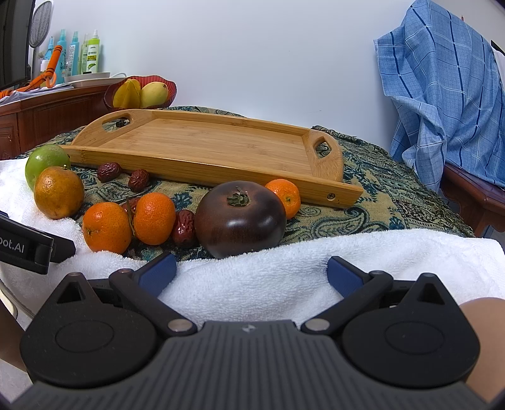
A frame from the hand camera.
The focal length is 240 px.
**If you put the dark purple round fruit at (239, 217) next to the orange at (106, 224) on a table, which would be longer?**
dark purple round fruit

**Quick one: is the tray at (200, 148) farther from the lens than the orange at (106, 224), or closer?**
farther

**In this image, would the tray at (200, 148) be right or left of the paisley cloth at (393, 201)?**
left

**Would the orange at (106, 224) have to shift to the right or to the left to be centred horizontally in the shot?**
right

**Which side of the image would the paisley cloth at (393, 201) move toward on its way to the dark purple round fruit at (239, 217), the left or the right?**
left

